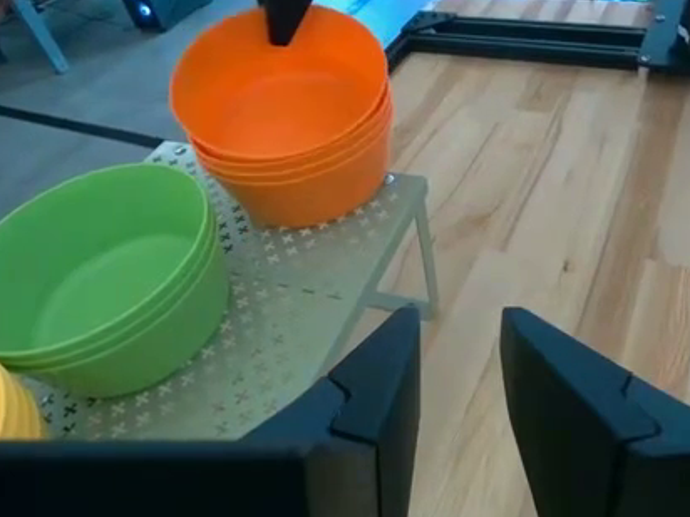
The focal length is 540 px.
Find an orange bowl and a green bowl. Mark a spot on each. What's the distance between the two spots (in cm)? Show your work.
Orange bowl: pixel (270, 99), depth ≈ 33.9 cm
Green bowl: pixel (87, 253), depth ≈ 30.0 cm
Offset across the image ≈ 13.2 cm
Depth offset = 33.9 - 30.0 = 3.9 cm
Distance = √(offset across the image² + depth offset²) = √(13.2² + 3.9²) = 13.8 cm
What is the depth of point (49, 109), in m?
2.79
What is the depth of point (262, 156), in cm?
26.4
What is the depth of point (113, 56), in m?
3.18
